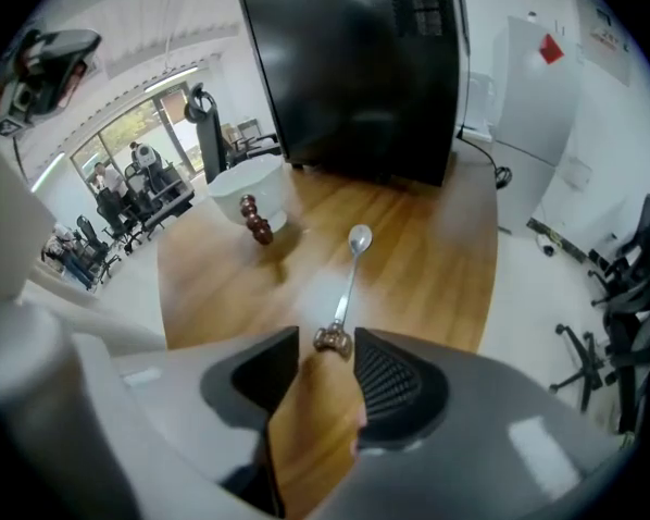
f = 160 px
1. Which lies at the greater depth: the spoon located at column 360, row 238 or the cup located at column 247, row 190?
spoon
